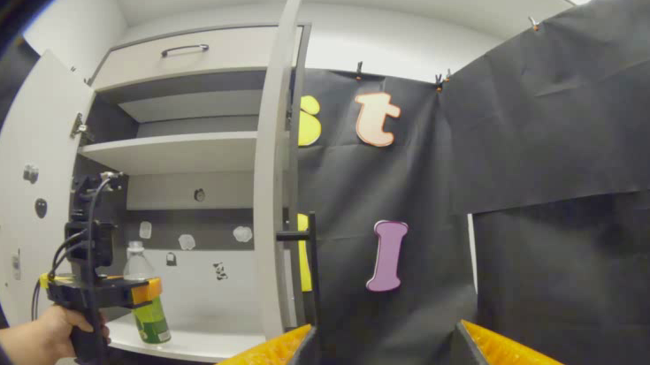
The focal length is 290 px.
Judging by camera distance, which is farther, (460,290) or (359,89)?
(359,89)

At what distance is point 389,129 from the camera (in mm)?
1125

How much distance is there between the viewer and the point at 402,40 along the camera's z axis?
5.694ft

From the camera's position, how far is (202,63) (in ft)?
1.745

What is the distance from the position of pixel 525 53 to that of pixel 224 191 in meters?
1.035

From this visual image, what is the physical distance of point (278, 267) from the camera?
0.224 m

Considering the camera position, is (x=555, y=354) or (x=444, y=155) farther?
(x=444, y=155)

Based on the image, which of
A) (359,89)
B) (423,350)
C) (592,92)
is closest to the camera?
(592,92)

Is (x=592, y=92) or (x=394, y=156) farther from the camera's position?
(x=394, y=156)

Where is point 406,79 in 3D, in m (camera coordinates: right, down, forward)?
(0.357, -0.565, 1.214)

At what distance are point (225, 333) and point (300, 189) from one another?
622 mm

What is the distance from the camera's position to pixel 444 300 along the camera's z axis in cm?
94.2

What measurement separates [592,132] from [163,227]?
1.137 meters

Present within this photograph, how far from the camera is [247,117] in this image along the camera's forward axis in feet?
2.548

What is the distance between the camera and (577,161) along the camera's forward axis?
503 millimetres

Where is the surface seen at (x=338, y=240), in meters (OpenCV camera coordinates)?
(0.044, 0.235, 0.983)

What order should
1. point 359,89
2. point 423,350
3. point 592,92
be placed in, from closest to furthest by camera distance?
point 592,92 < point 423,350 < point 359,89

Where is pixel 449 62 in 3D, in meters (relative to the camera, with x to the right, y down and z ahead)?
(0.842, -1.028, 1.738)

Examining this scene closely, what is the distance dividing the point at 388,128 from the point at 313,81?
0.397 meters

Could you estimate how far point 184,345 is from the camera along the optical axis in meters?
0.428

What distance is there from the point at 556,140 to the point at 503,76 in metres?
0.363

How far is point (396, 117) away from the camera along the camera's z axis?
3.746 ft

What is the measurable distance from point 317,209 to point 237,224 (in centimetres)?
38.9
